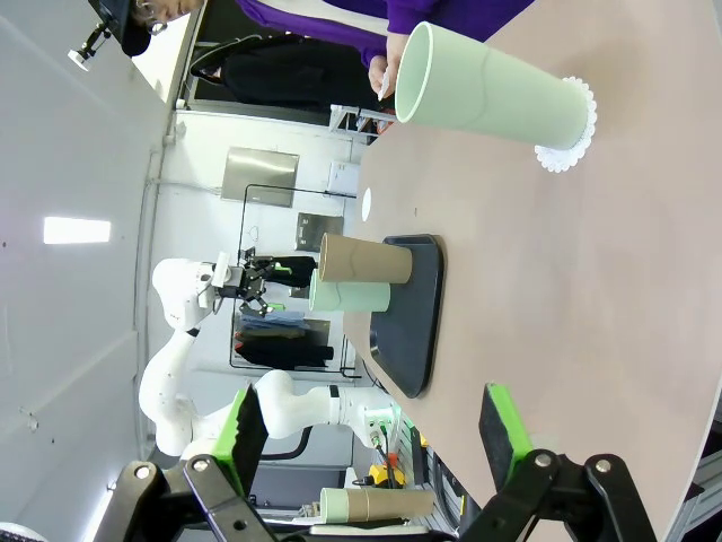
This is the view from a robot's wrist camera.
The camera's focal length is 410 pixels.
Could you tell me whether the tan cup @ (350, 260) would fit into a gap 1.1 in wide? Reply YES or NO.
NO
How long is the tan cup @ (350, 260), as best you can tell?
6.3 in
